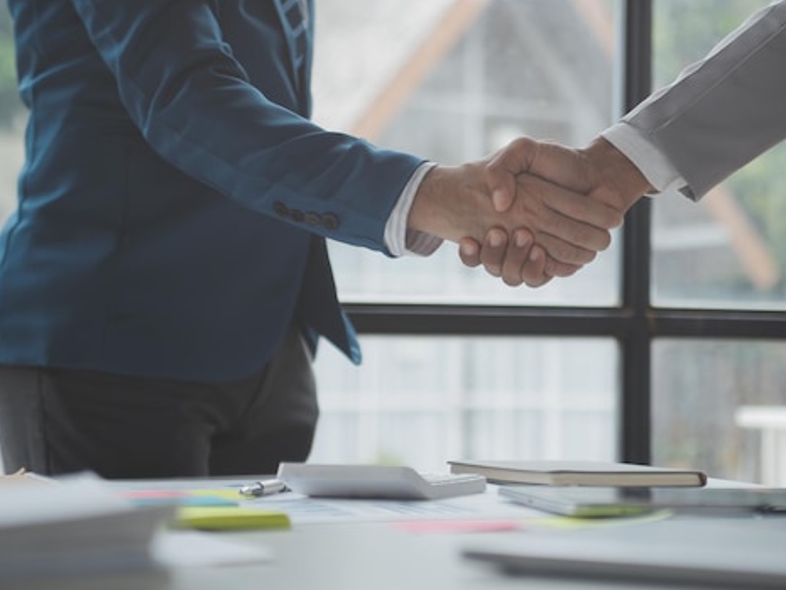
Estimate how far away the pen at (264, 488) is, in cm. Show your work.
Opposite edges: (239, 492), (285, 484)
Physical size parallel to the image plane ≈ 4.2 cm
Size in pixels = √((285 − 239)² + (492 − 484)²) = 47 px
Focal length ≈ 1430 px
Depth = focal length × physical size ÷ size in pixels = 1430 × 4.2 ÷ 47 = 127.8 cm
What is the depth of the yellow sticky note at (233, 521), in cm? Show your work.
Opposite edges: (175, 519), (290, 519)
Physical size parallel to the image plane ≈ 8.2 cm
Size in pixels = 290 − 175 = 115 px
Depth = focal length × physical size ÷ size in pixels = 1430 × 8.2 ÷ 115 = 102.0 cm
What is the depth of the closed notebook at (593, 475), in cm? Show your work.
Opposite edges: (454, 473), (706, 475)
Physical size parallel to the image plane ≈ 24.5 cm
Size in pixels = √((706 − 454)² + (475 − 473)²) = 252 px
Depth = focal length × physical size ÷ size in pixels = 1430 × 24.5 ÷ 252 = 139.0 cm
